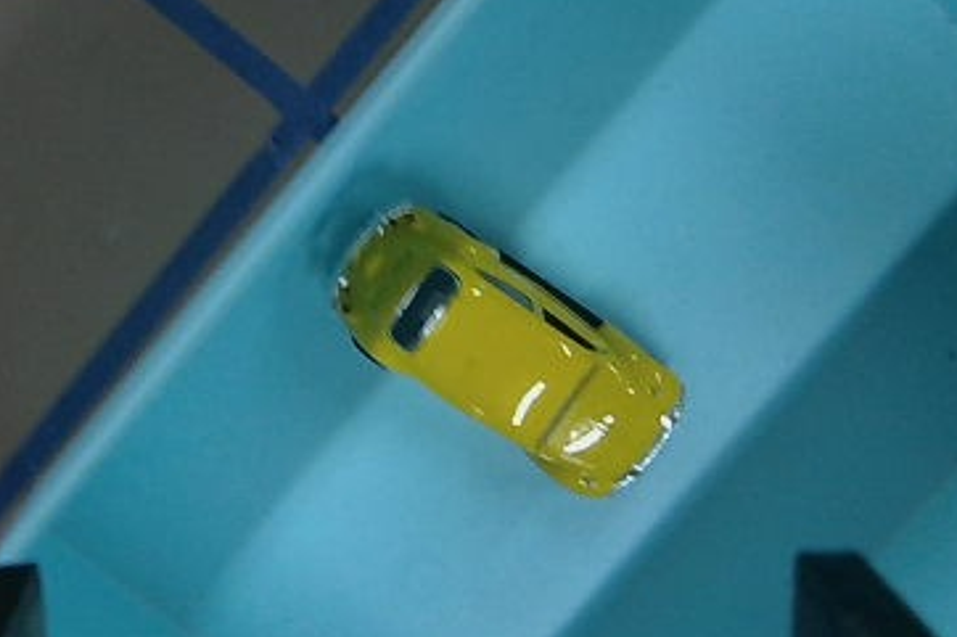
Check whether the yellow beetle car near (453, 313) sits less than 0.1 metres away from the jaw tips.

nope

